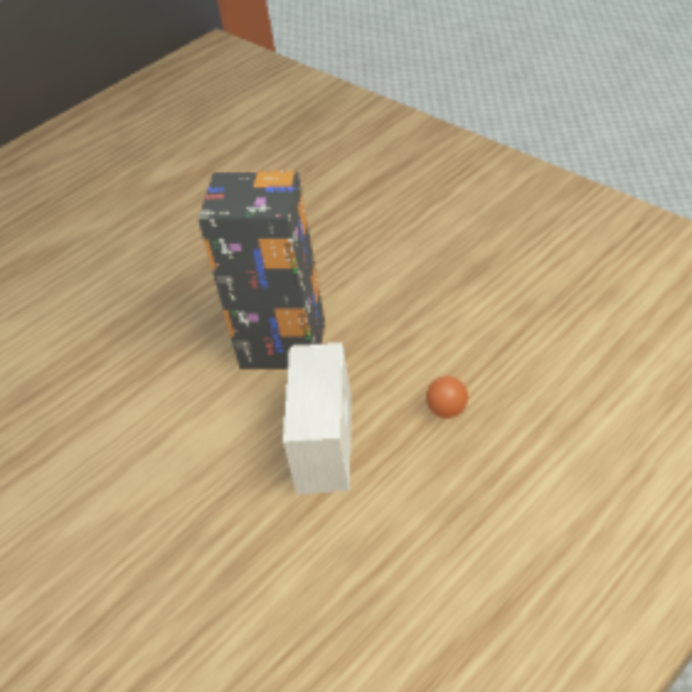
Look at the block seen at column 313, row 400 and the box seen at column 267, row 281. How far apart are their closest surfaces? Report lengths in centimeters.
4
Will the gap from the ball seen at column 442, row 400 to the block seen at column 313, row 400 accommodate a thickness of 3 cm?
Yes
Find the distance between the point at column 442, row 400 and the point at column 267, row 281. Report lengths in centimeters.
19
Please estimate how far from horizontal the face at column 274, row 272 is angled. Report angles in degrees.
90
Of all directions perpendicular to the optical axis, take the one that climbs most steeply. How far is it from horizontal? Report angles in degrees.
47
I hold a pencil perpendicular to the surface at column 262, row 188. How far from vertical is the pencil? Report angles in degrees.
0
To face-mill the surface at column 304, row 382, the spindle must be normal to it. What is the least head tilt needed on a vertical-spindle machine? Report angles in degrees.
0
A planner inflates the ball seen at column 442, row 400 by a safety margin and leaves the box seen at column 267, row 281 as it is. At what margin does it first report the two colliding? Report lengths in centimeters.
12
